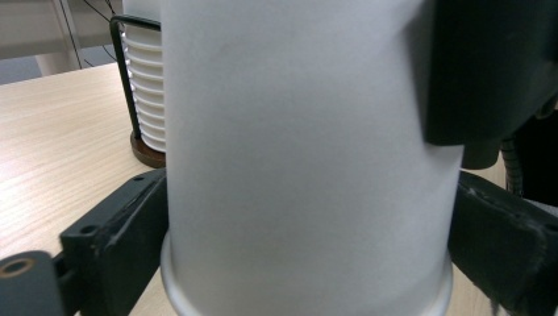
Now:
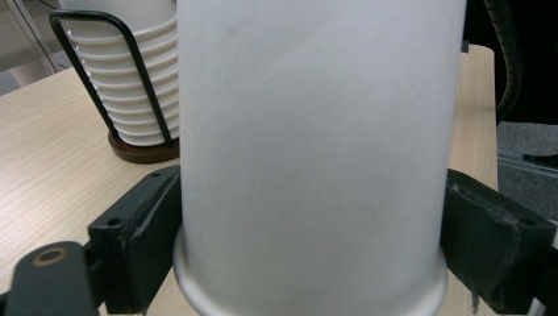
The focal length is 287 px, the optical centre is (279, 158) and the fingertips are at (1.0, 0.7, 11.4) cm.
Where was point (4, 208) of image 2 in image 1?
[5, 192]
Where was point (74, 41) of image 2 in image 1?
[126, 43]
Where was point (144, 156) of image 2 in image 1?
[160, 161]
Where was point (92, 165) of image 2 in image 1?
[110, 161]
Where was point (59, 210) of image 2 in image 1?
[70, 199]
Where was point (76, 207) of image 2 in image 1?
[88, 199]
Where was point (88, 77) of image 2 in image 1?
[129, 77]
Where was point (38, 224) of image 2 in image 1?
[46, 209]
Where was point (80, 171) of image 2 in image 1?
[97, 165]
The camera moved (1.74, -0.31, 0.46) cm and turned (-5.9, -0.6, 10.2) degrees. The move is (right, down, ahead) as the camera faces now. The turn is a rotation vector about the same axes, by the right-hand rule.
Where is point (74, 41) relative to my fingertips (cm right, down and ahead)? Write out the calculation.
In image 1: (126, 43)
Lens distortion: small
Without the rotation = (126, 43) rotated by (5.9, 0.6, -10.2) degrees = (102, 39)
Disparity in x = 102 - 74 = 28 px
Pixels from centre = 102 - 279 = -177 px
Depth = (focal length * move right - pixels from centre * move ahead) / disparity = (287 * 1.74 - (-177) * 0.46) / 28 = (499.38 - (-81.42)) / 28 = 580.8 / 28 = 20.7 cm
Right of the camera: about -15.0 cm
Down from the camera: about -8.6 cm
Offset = (right, down, depth) - fingertips = (-15.0, -8.6, 20.7) - (1.0, 0.7, 11.4) = (-16.0, -9.3, 9.3) cm
Would closing now pinch that exact spot? no
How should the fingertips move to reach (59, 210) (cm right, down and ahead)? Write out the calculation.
In image 1: (70, 199)
Lens distortion: small
Without the rotation = (70, 199) rotated by (5.9, 0.6, -10.2) degrees = (85, 204)
Disparity in x = 85 - 59 = 26 px
Pixels from centre = 85 - 279 = -194 px
Depth = (focal length * move right - pixels from centre * move ahead) / disparity = (287 * 1.74 - (-194) * 0.46) / 26 = (499.38 - (-89.24)) / 26 = 588.62 / 26 = 22.6 cm
Right of the camera: about -17.5 cm
Down from the camera: about 4.1 cm
Offset = (right, down, depth) - fingertips = (-17.5, 4.1, 22.6) - (1.0, 0.7, 11.4) = (-18.5, 3.4, 11.2) cm
Would closing now pinch that exact spot? no
